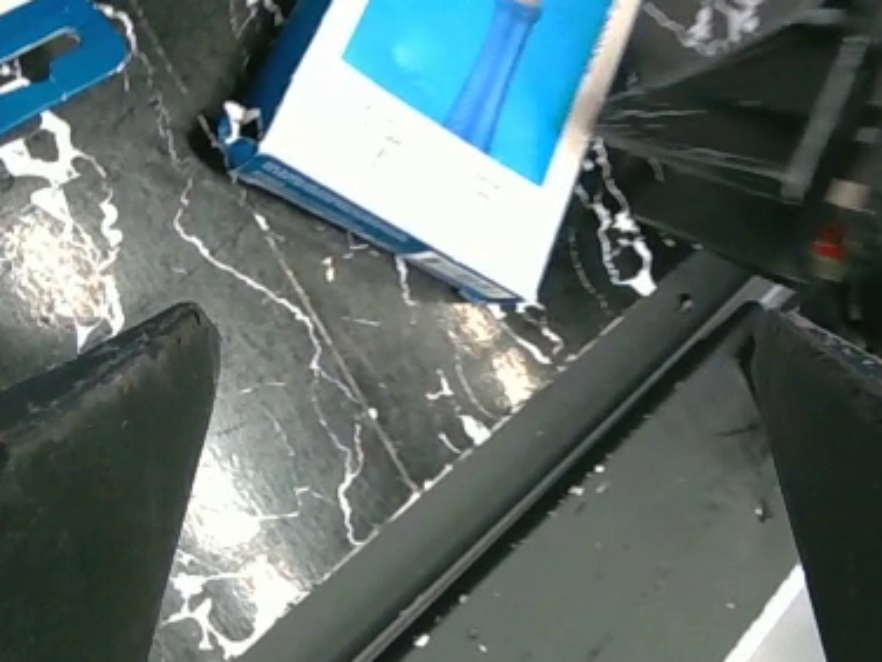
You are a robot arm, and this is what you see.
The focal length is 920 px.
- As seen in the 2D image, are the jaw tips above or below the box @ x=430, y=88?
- The jaw tips appear below the box @ x=430, y=88 in the 2D image.
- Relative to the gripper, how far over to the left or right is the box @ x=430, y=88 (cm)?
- Estimate: 2.4 cm to the left.
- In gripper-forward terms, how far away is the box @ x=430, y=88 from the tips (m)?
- About 0.153 m along the axis.
